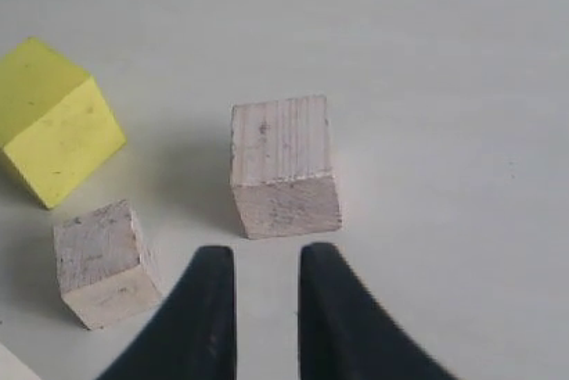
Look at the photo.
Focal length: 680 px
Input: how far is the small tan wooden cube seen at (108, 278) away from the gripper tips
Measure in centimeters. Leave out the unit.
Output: 21.2
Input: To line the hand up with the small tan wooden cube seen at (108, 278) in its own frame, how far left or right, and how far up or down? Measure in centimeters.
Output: 6.8 to the left, 11.1 down
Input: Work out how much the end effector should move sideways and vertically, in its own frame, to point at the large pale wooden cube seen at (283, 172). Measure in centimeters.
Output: 1.2 to the right, 6.7 down
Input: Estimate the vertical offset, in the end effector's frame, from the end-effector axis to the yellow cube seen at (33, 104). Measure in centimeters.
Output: 5.4 down
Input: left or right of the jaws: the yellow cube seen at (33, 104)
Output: left
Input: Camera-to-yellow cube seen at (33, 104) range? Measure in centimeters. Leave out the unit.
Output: 36.8
